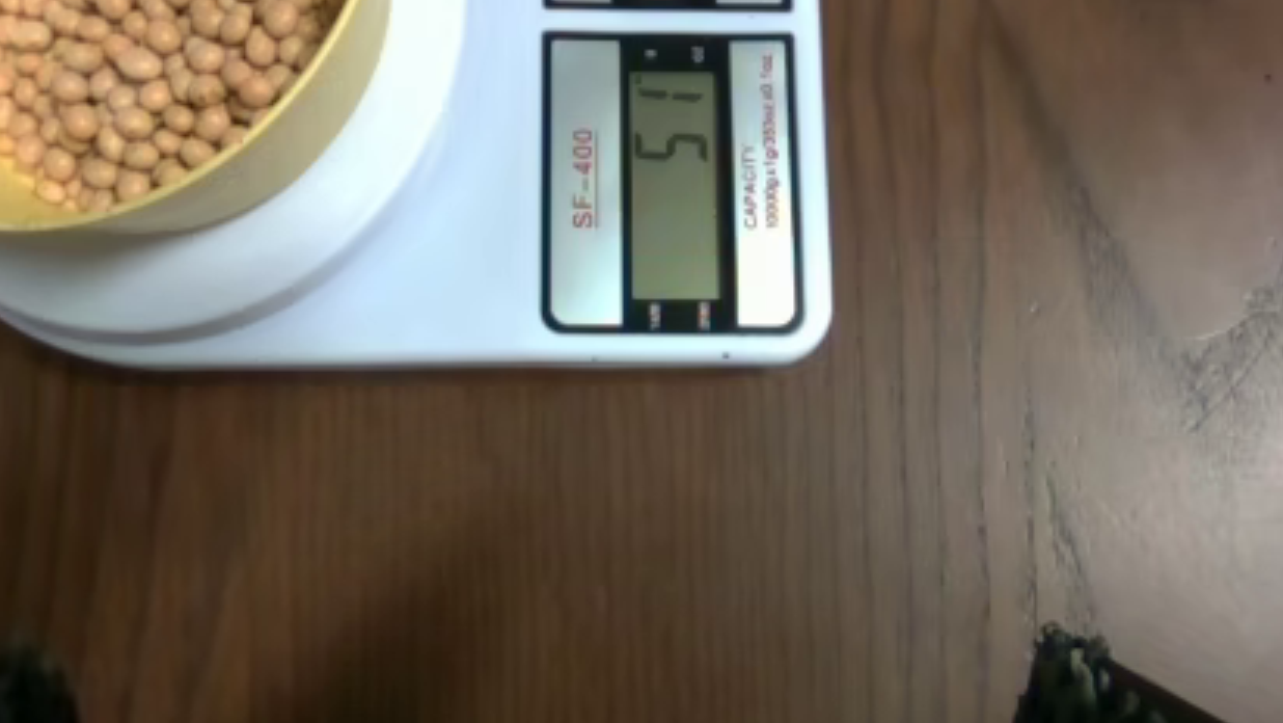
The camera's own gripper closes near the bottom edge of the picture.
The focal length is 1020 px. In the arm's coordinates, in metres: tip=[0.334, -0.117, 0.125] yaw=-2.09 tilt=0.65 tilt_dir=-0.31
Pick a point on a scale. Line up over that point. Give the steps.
Scale: pixel (552, 210)
Spot straight below the gripper: (633, 612)
Error right in the image: about -0.016 m
Error up in the image: about 0.084 m
Image right, in the arm's axes = (cos(yaw), sin(yaw)) = (cos(-2.09), sin(-2.09)) = (-0.496, -0.868)
Image up, in the arm's axes = (-sin(yaw), cos(yaw)) = (0.868, -0.496)
Move = error right * image right + error up * image up = -0.016 * (-0.496, -0.868) + 0.084 * (0.868, -0.496) = (0.081, -0.028) m
Goal = tip + move = (0.334, -0.117) + (0.081, -0.028) = (0.415, -0.145) m
Distance to move = sqrt(0.081^2 + (-0.028)^2) = 0.086 m
Already lined up (within 0.02 m)? 0.086 >= 0.02, so no
